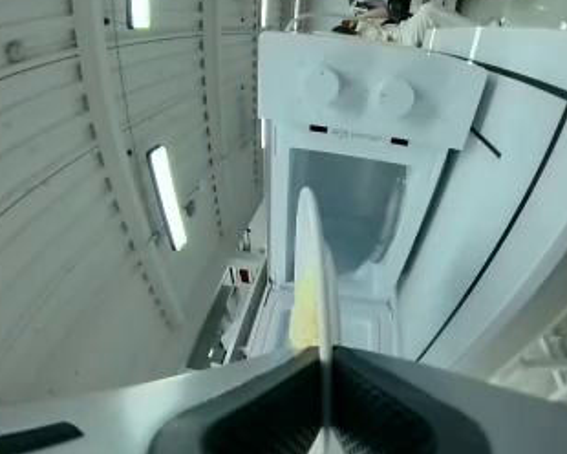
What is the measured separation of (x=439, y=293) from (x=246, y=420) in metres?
0.33

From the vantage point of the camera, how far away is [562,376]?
54.8 centimetres

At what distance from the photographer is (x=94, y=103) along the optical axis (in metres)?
1.81

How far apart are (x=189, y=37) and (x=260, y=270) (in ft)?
10.15

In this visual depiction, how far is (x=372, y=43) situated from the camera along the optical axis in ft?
0.74

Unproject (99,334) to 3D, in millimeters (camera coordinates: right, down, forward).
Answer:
(-1717, 986, 2311)

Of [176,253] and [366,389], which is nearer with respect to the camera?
[366,389]

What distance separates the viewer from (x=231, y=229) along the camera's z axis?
4.67 metres

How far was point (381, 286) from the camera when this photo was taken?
1.567ft

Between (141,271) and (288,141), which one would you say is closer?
(288,141)

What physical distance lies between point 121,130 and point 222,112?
192.5 centimetres

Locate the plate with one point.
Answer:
(310,277)

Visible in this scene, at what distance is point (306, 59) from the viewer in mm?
244

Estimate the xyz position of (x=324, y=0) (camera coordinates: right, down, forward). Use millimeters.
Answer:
(585, -3839, 3849)

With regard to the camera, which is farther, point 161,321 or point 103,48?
point 161,321

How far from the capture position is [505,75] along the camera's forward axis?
197 millimetres

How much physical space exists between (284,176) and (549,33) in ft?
1.08

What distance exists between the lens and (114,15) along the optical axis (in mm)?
1714
